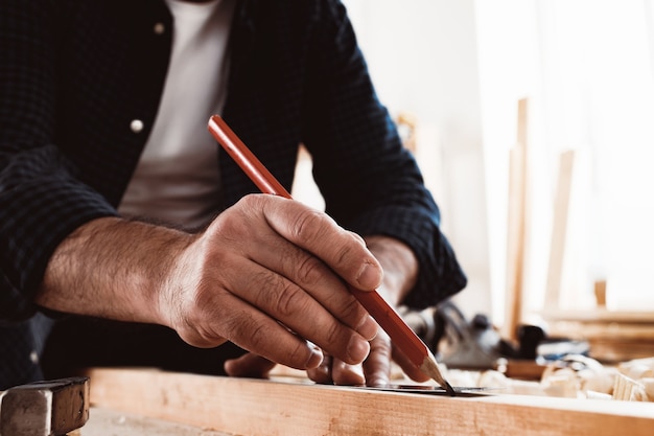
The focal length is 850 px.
How far does the wooden plank near [516, 224] lie from the point of view of this shot? I need it in m. Roughly is fine. Return JSON.
Answer:
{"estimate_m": 1.61}
how long is the red pencil near [363, 297]
I need it in m. Roughly is fine. Return JSON.
Answer:
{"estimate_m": 0.21}
What is the true 3D distance from the red pencil near [363, 297] to the wooden plank near [516, 224]? I need it in m. Roughly is fine. Return JSON.
Answer:
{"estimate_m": 1.18}
